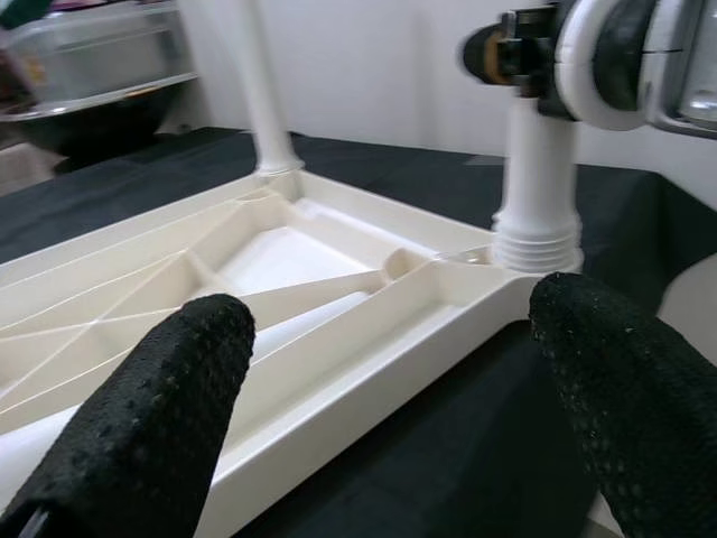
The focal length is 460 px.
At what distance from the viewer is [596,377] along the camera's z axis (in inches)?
3.05

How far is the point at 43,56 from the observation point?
78.2cm

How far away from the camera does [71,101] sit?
2.589 feet

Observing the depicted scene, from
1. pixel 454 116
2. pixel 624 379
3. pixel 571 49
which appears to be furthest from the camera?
pixel 454 116

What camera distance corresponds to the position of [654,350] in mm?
69

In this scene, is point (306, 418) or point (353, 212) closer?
point (306, 418)

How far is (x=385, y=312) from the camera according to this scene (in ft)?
0.865

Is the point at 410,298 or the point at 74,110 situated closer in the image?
the point at 410,298

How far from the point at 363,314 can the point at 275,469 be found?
94 mm

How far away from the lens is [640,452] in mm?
67

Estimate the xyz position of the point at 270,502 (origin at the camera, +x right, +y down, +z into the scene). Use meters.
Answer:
(-0.039, 0.098, 0.191)

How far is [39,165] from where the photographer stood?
34.25 inches

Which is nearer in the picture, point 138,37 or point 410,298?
point 410,298

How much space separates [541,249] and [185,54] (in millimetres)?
836

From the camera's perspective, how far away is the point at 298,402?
0.231 metres

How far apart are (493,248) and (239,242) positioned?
23.1 centimetres

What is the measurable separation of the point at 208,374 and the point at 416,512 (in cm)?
13.6

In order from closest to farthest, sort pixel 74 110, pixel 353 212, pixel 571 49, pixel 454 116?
pixel 571 49 < pixel 353 212 < pixel 454 116 < pixel 74 110

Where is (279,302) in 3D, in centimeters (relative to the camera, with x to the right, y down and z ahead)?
(-5.1, 2.2, 28.0)

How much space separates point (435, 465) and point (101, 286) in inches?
10.63

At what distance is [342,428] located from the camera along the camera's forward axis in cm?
20.4

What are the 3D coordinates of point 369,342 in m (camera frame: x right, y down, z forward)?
(0.003, 0.043, 0.259)

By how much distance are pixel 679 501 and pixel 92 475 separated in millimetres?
74
